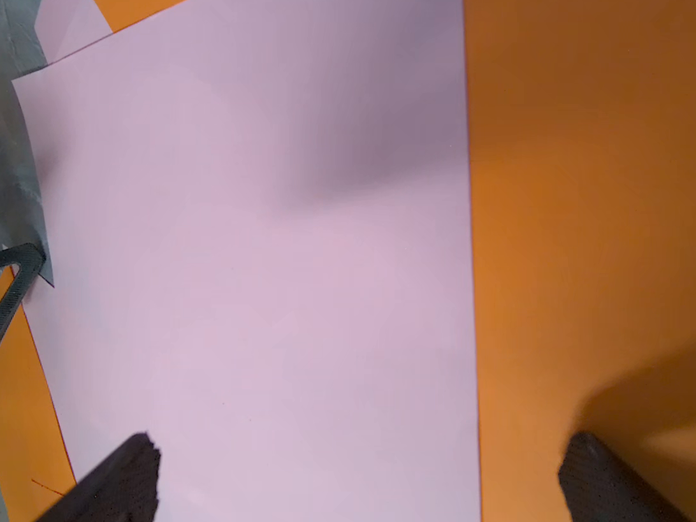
### Shift the hand to face the pink paper at pixel (70,23): how much over and up or down (cm)?
15.7 cm to the left, 7.0 cm up

### How far does the arm still need to advance before the fingertips are even with the pink paper at pixel (70,23) (cm)?
about 18.2 cm

